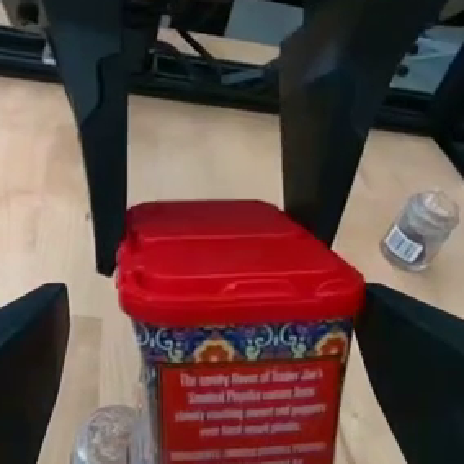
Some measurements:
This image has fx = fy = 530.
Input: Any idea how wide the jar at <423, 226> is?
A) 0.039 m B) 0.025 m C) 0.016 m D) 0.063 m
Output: A
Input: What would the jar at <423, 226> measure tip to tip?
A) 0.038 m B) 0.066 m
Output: B
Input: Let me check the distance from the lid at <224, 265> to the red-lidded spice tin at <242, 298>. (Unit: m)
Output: 0.010 m
